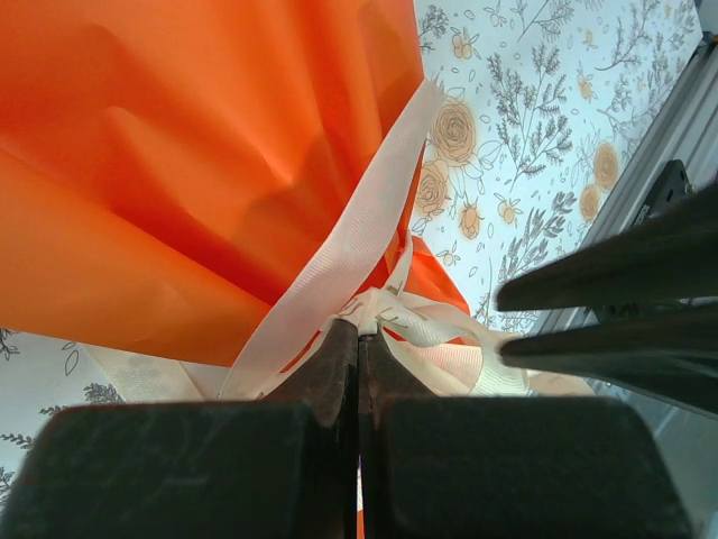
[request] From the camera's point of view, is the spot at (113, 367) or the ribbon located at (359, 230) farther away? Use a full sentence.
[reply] As for the ribbon located at (359, 230) and the spot at (113, 367), the farther away is the spot at (113, 367).
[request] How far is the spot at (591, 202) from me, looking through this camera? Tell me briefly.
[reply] The scene depth at the spot at (591, 202) is 0.357 meters.
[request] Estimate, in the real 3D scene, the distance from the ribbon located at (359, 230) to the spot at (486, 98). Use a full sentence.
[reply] The distance from the ribbon located at (359, 230) to the spot at (486, 98) is 0.191 meters.
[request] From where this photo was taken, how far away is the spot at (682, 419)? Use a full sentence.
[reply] From the lens, the spot at (682, 419) is about 0.465 meters away.
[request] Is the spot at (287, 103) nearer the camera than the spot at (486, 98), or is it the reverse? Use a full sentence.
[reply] Between the spot at (486, 98) and the spot at (287, 103), the nearer to the camera turns out to be the spot at (287, 103).
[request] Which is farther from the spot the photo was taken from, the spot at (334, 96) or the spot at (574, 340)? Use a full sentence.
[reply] Of the spot at (334, 96) and the spot at (574, 340), the one farther from the camera is the spot at (334, 96).
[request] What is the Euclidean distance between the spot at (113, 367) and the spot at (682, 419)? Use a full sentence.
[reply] The vector from the spot at (113, 367) to the spot at (682, 419) has a length of 0.547 meters.
